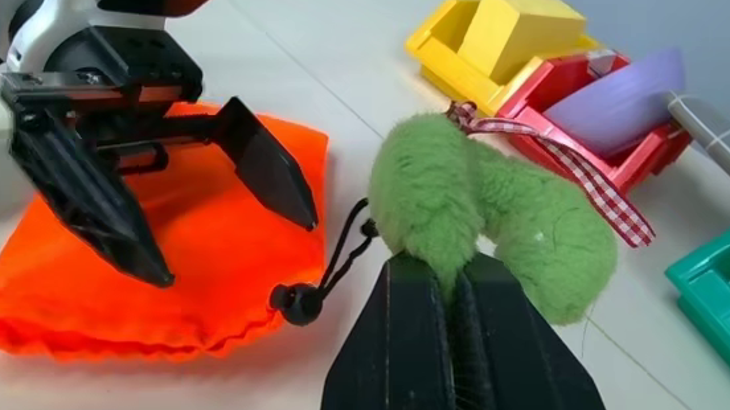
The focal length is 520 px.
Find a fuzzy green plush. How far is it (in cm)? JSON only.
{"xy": [443, 189], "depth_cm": 9.9}
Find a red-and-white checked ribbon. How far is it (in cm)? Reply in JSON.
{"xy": [638, 226], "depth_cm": 32.6}
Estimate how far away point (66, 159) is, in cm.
17.3
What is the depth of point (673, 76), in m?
0.411
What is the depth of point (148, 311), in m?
0.218
